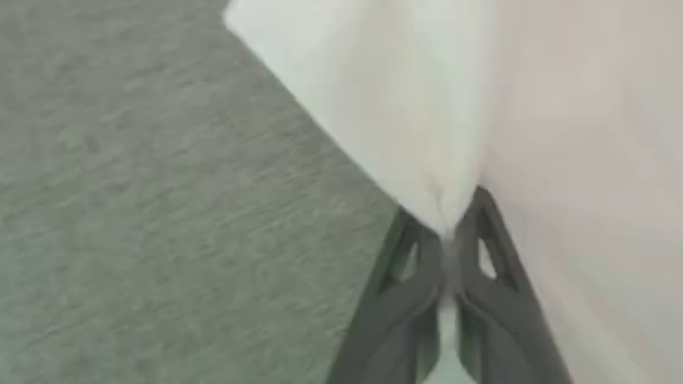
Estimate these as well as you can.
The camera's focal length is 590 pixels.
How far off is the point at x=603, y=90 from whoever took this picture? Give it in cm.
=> Somewhere near 9.9 cm.
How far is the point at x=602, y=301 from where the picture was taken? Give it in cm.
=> The point at x=602, y=301 sits about 9.9 cm away.
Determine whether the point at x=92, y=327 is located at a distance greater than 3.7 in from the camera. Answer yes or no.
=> yes
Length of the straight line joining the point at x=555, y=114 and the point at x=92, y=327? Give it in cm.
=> 9.2 cm or so.
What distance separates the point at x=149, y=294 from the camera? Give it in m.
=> It's roughly 0.117 m from the lens.
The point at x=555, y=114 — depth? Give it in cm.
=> I'd say 10.0 cm.
